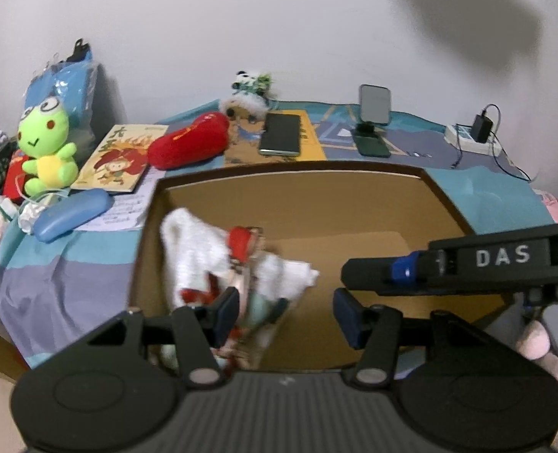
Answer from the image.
Given the brown cardboard box @ (291,169) and the red-patterned silky scarf @ (241,260), return the one farther from the camera. -> brown cardboard box
In terms of distance from the camera, does the surface at (114,290) exceed the surface at (127,143)? -> No.
What's the camera depth reading for the surface at (420,69)? Answer in centimetres. Just the number. -> 52.5
I need to know which of the surface at (346,46) and the surface at (112,277) is farther from the camera. -> surface at (346,46)
